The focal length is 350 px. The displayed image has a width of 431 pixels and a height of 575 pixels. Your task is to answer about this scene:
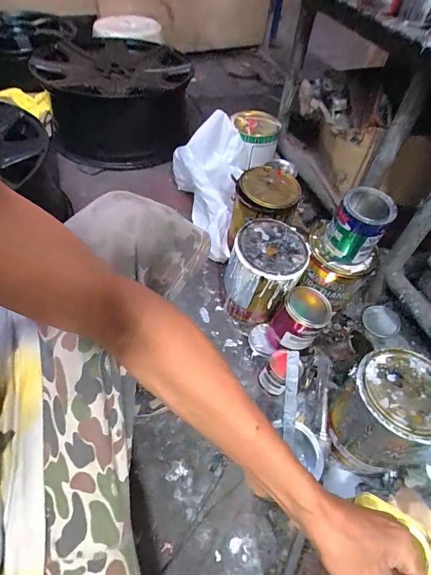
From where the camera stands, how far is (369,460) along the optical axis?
0.632 metres

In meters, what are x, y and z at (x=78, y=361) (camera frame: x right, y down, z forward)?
(-0.139, 0.075, 0.352)

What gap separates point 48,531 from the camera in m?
0.318

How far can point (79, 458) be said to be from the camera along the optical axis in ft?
1.080

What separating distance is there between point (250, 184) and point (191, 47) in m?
1.583

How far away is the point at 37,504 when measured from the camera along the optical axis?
32.2 cm

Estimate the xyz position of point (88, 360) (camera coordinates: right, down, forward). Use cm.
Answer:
(-12.9, 7.4, 35.3)

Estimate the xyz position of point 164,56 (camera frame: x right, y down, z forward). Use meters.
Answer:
(-0.199, -0.903, 1.363)

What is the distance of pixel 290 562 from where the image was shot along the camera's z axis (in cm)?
58.8

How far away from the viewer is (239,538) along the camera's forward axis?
60.1cm

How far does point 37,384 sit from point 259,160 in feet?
3.115

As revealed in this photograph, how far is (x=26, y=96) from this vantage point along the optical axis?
138.5 cm

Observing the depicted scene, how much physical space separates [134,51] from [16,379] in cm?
151.5

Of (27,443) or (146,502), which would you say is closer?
(27,443)

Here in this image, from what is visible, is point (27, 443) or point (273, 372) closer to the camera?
point (27, 443)

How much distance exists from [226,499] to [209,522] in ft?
0.151

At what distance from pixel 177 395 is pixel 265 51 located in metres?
2.412

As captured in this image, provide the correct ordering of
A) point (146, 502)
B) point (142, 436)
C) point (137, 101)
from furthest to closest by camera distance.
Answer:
point (137, 101)
point (142, 436)
point (146, 502)

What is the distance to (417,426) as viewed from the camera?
537 mm

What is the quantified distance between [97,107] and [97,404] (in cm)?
108.0

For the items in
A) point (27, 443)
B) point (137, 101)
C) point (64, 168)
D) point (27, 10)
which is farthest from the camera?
point (27, 10)

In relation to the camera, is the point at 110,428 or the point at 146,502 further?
the point at 146,502

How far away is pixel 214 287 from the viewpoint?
3.177 ft
